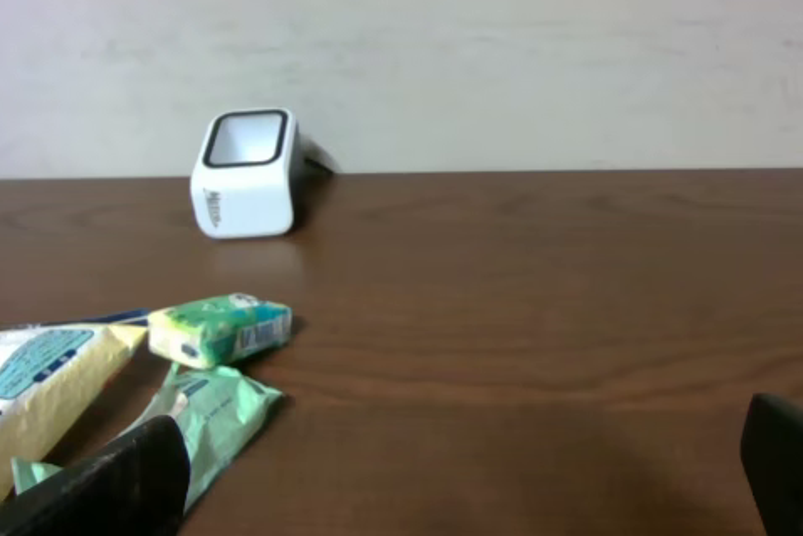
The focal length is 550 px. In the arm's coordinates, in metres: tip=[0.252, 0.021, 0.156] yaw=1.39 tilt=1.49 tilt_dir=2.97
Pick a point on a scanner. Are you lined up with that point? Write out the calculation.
Scanner: at (244, 172)
Spot straight below the gripper: below the picture
Gap right in the picture ≈ -0.186 m
Gap up in the picture ≈ 0.379 m
Picture right, in the arm's axes = (cos(yaw), sin(yaw)) = (cos(1.39), sin(1.39)) = (0.180, 0.984)
Picture up, in the arm's axes = (-sin(yaw), cos(yaw)) = (-0.984, 0.180)
Move = gap right × picture right + gap up × picture up = -0.186 × (0.180, 0.984) + 0.379 × (-0.984, 0.180) = (-0.406, -0.115) m
Target = tip + move = (0.252, 0.021) + (-0.406, -0.115) = (-0.154, -0.094) m
Length of the move = √((-0.406)² + (-0.115)²) = 0.422 m
Lined up (within 0.02 m)? 0.422 ≥ 0.02, so no
